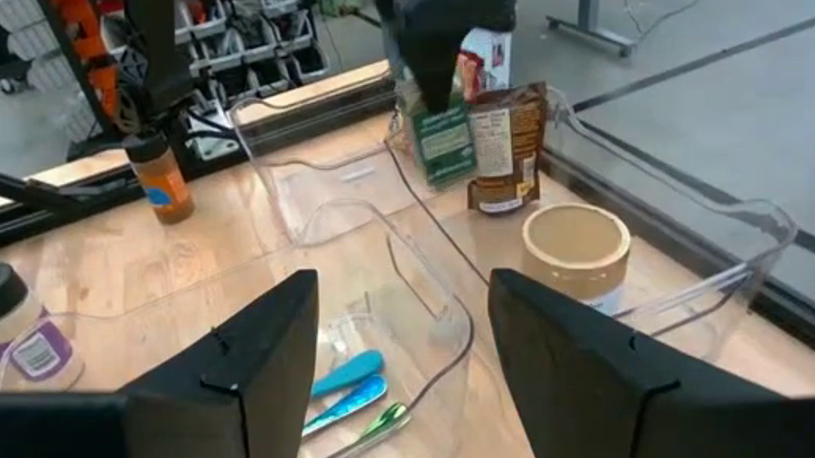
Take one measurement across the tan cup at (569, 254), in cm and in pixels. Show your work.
True span: about 5.3 cm
Edge pixels: (524, 246), (624, 264)
Span in pixels = sqrt((624 - 524)^2 + (264 - 246)^2) = 102 px
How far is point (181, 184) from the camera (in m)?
0.582
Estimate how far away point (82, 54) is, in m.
2.423
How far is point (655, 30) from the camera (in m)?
2.894
